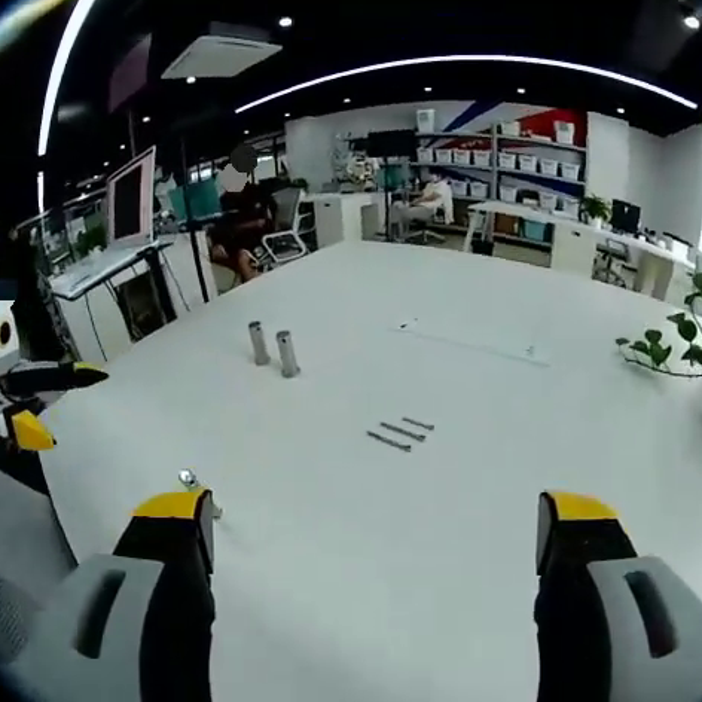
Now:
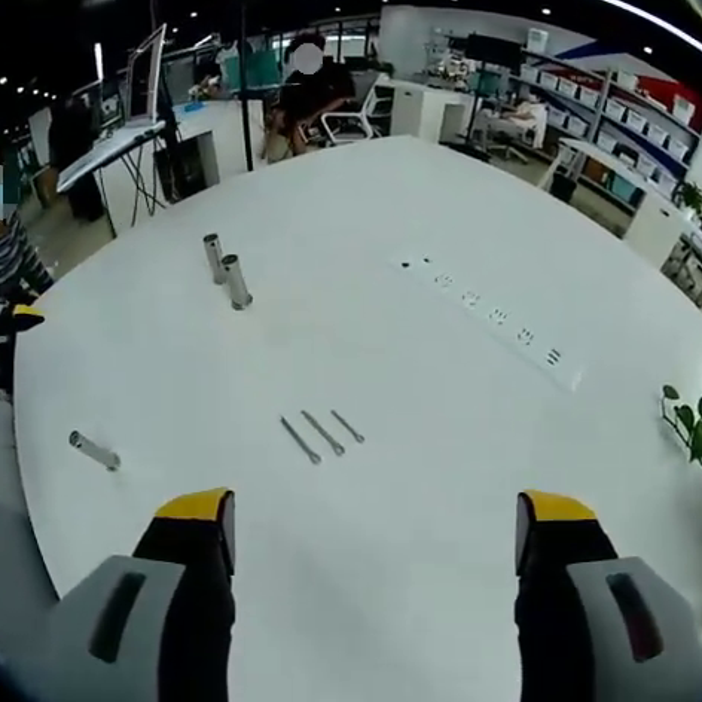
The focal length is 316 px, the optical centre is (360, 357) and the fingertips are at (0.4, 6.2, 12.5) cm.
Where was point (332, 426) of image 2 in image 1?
[408, 426]
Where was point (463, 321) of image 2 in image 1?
[458, 349]
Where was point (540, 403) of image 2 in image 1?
[533, 377]
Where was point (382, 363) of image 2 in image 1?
[419, 384]
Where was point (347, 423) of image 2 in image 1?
[416, 421]
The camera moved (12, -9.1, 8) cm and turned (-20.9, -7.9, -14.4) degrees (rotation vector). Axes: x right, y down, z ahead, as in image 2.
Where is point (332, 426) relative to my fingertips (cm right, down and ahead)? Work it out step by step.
Same point in image 1: (408, 426)
Lens distortion: small
Corrected for the turn = (408, 426) rotated by (20.9, 7.9, 14.4) degrees = (448, 326)
Parallax in x = 448 - 332 = 116 px
Pixels from centre = 448 - 360 = 88 px
Depth = (focal length · move right - pixels from centre · move ahead) / parallax = (316 · 12 - 88 · 8) / 116 = (3792 - 704) / 116 = 3088 / 116 = 26.6 cm
Right of the camera ≈ -2.4 cm
Down from the camera ≈ 6.0 cm
From the fingertips = (right, down, depth) - fingertips = (-2.4, 6.0, 26.6) - (0.4, 6.2, 12.5) = (-2.8, -0.2, 14.1) cm
Is that point where the fingertips would close? no
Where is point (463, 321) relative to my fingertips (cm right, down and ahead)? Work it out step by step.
Same point in image 1: (458, 349)
Lens distortion: small
Corrected for the turn = (458, 349) rotated by (20.9, 7.9, 14.4) degrees = (531, 259)
Parallax in x = 531 - 463 = 68 px
Pixels from centre = 531 - 360 = 171 px
Depth = (focal length · move right - pixels from centre · move ahead) / parallax = (316 · 12 - 171 · 8) / 68 = (3792 - 1368) / 68 = 2424 / 68 = 35.6 cm
Right of the camera ≈ 12.1 cm
Down from the camera ≈ -4.1 cm
From the fingertips = (right, down, depth) - fingertips = (12.1, -4.1, 35.6) - (0.4, 6.2, 12.5) = (11.7, -10.3, 23.1) cm
Is that point where the fingertips would close? no
